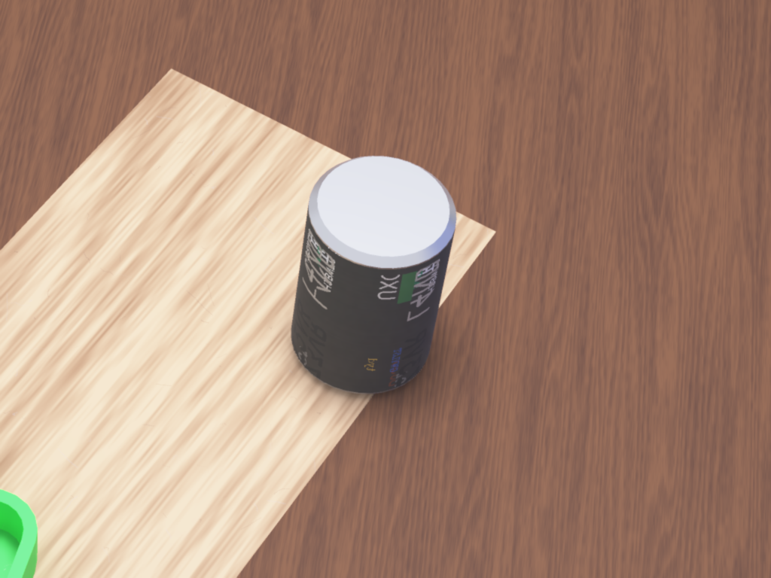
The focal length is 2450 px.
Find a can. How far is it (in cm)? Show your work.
Location: (371, 273)
Edges: (352, 392), (391, 157)
Size in the image = sqrt((391 - 352)^2 + (392 - 157)^2) = 238 px
Actual size: about 12.6 cm
Distance from the camera = focal length * actual size / size in the image = 2450 * 12.6 / 238 = 129.7 cm
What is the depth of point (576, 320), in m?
1.322
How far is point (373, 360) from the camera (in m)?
1.247
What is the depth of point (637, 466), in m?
1.264
